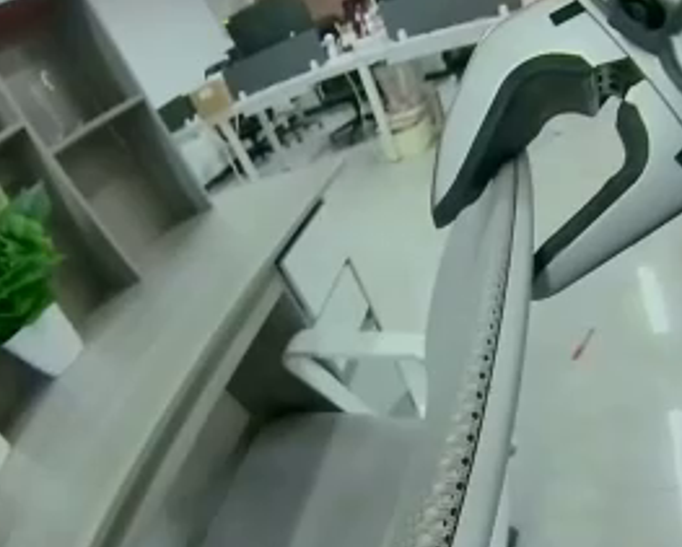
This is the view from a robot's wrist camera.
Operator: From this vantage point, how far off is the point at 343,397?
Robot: around 30.5 inches
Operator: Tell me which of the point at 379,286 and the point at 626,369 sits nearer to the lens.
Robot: the point at 626,369
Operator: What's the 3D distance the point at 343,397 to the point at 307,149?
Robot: around 138.7 inches
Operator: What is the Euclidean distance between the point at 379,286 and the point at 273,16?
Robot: around 81.1 inches
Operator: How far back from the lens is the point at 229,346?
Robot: around 19.7 inches
